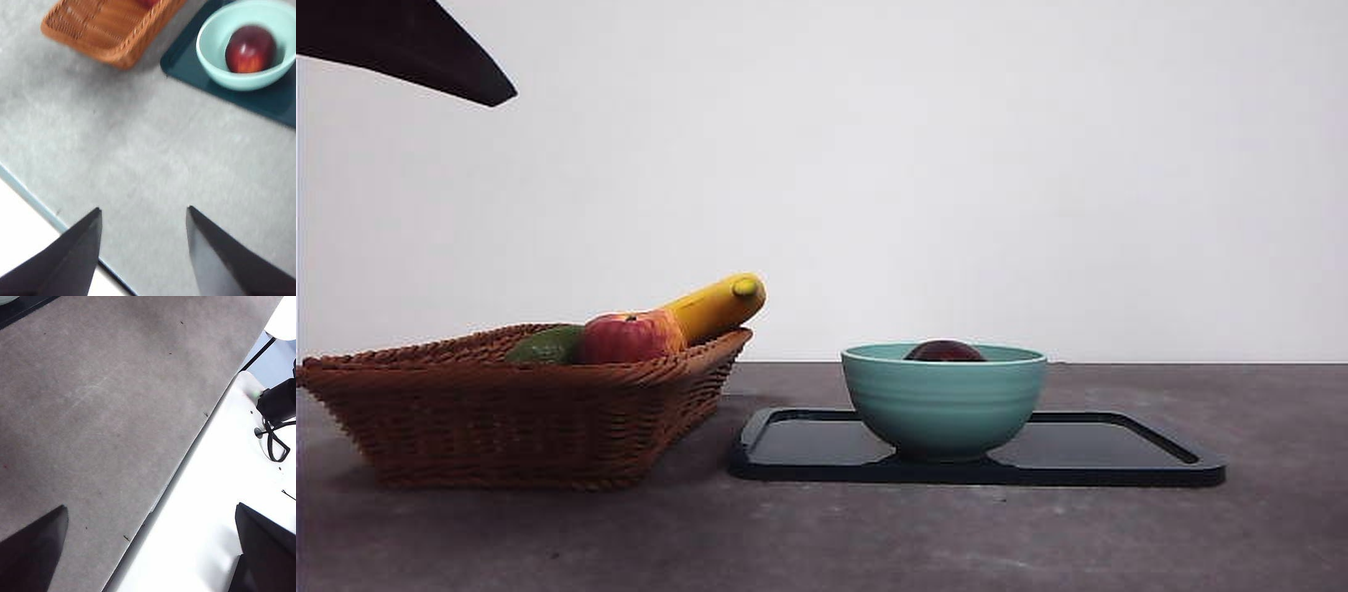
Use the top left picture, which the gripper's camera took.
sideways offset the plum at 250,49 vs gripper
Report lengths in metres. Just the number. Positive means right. 0.124
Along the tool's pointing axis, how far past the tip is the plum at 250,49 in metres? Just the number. 0.241
